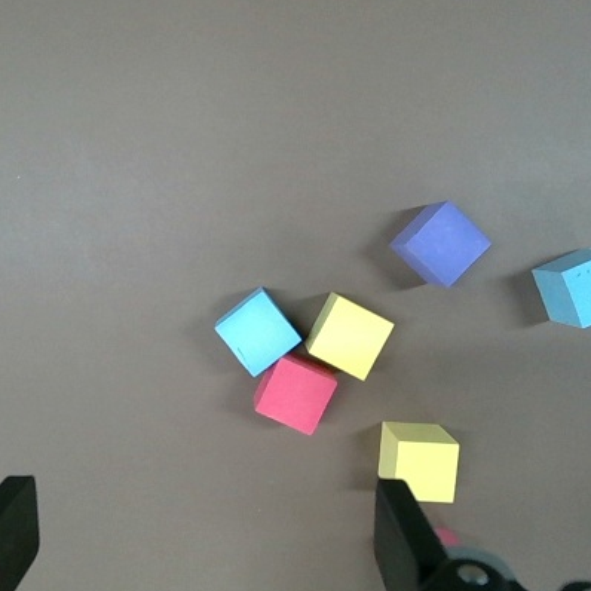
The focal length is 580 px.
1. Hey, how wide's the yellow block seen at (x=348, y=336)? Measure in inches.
Approx. 2.6 inches.
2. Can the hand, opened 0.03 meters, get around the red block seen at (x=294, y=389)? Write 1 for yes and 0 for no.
0
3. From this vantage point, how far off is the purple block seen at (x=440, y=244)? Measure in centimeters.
Approx. 54.8 centimeters.
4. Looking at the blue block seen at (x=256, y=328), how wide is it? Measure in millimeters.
Approx. 59 millimeters.
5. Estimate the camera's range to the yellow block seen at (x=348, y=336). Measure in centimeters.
Approx. 55.4 centimeters.
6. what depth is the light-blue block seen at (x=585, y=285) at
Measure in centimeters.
Approx. 54.6 centimeters.
